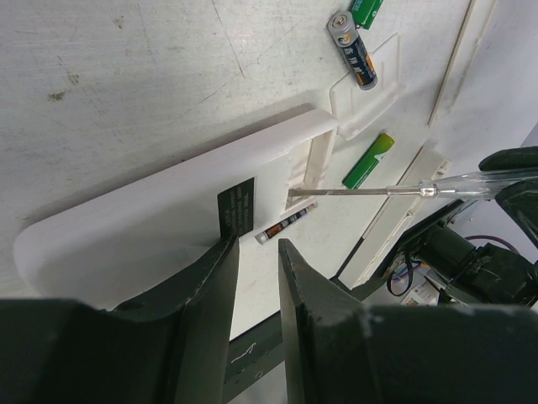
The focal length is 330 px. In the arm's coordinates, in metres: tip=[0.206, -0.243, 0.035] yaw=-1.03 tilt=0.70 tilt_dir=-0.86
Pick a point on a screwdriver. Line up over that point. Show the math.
Screwdriver: pixel (482, 184)
Going straight down, the gripper lands at: (246, 234)
Gap right in the image ≈ 0.096 m
Gap up in the image ≈ 0.016 m
Image right, in the arm's axes = (cos(yaw), sin(yaw)) = (cos(-1.03), sin(-1.03)) = (0.515, -0.857)
Image up, in the arm's axes = (-sin(yaw), cos(yaw)) = (0.857, 0.515)
Move = gap right * image right + gap up * image up = 0.096 * (0.515, -0.857) + 0.016 * (0.857, 0.515) = (0.063, -0.074) m
Target = tip + move = (0.206, -0.243) + (0.063, -0.074) = (0.269, -0.317) m
Distance to move = sqrt(0.063^2 + (-0.074)^2) = 0.097 m
Already lined up (within 0.02 m)? 0.097 >= 0.02, so no
